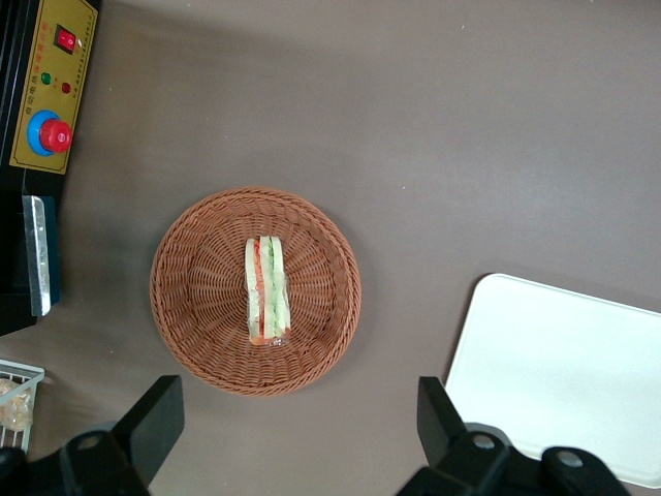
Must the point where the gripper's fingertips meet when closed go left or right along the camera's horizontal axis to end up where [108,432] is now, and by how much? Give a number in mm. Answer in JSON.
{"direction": "left", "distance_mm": 49}

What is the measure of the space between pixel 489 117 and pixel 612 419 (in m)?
0.491

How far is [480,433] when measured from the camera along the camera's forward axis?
10.6 cm

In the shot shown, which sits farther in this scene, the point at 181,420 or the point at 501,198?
the point at 501,198

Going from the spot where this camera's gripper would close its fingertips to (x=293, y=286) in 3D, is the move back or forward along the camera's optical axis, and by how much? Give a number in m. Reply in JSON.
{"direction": "forward", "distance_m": 0.425}

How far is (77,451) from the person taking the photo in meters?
0.100

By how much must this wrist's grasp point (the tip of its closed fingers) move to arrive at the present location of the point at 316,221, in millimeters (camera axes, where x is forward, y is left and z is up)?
(370, 10, 95)

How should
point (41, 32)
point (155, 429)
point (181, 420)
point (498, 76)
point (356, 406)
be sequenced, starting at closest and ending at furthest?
point (155, 429), point (181, 420), point (41, 32), point (498, 76), point (356, 406)

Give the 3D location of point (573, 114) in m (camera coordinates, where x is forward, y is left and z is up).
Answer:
(0.560, -0.338, 0.196)

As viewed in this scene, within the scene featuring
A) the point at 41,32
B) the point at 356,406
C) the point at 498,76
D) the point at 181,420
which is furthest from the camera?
the point at 356,406

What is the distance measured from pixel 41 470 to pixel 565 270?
63.8 cm

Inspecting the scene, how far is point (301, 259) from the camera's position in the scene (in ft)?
1.915

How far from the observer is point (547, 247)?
1.909ft

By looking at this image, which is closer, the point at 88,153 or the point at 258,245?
the point at 258,245

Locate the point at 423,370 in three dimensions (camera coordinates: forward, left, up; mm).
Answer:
(610, -138, -178)

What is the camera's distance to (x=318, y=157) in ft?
1.899

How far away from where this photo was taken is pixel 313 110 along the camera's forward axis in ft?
1.875

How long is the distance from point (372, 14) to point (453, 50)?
4.88 inches

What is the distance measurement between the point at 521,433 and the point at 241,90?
0.663 meters

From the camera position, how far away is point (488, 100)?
22.11 inches

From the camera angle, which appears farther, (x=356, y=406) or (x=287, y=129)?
(x=356, y=406)

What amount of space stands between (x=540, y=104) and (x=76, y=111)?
0.654 m

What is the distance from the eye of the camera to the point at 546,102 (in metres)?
0.559

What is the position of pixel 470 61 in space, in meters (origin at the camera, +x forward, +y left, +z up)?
(0.557, -0.192, 0.268)

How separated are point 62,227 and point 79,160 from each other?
10.5 centimetres

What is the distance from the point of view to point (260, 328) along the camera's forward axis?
0.487m

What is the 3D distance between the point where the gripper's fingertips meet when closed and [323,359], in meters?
0.405
